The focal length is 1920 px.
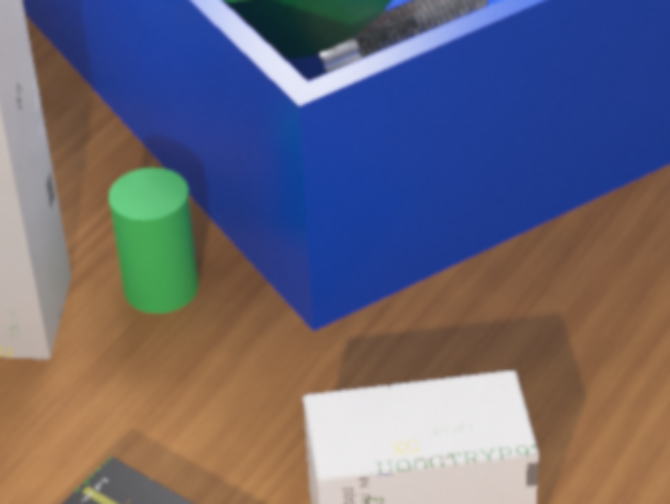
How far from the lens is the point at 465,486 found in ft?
2.250

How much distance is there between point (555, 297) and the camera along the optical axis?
2.674ft

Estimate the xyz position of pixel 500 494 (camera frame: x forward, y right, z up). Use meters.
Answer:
(0.691, 0.059, -0.087)

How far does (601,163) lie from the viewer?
848 mm

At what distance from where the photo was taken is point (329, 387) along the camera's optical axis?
78.1 cm

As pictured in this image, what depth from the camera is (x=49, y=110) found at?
3.029ft

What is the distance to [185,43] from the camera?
2.630 ft

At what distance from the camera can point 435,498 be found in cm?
68.8

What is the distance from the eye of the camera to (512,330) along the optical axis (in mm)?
802
